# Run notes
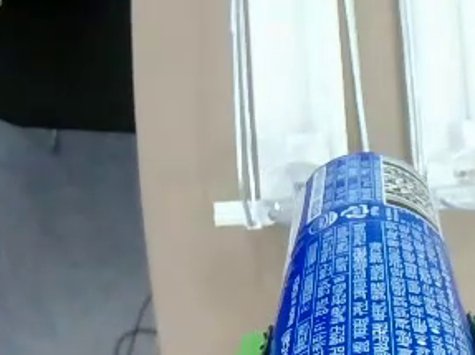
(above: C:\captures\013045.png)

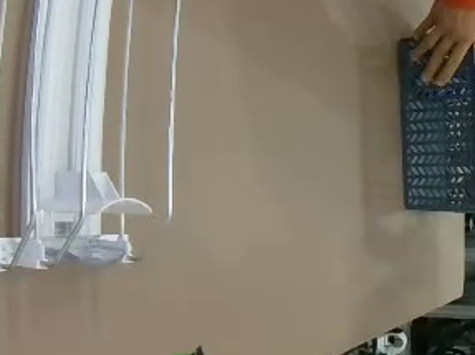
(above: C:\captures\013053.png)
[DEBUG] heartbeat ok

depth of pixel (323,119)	0.714 meters
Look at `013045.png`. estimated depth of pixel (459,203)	0.408 meters
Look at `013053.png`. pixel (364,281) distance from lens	0.790 meters
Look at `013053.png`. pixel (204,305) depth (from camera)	0.537 meters
